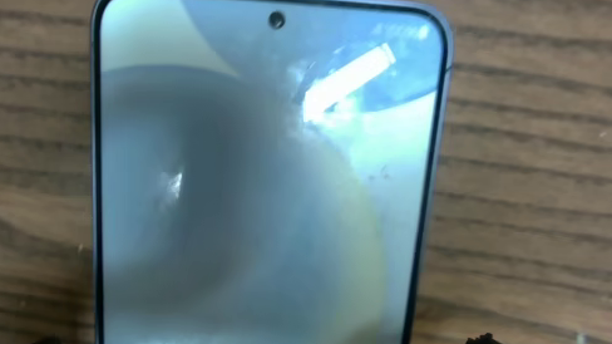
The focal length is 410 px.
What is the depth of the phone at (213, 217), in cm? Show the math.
Physical span ≈ 8.1 cm
Opposite edges: (94, 217), (425, 217)
Apparent span = 425 − 94 = 331 px
Distance from the camera = focal length × physical span / apparent span = 410 × 8.1 / 331 = 10.0 cm
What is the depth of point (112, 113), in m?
0.092
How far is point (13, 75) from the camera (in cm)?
9.0
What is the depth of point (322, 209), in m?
0.098
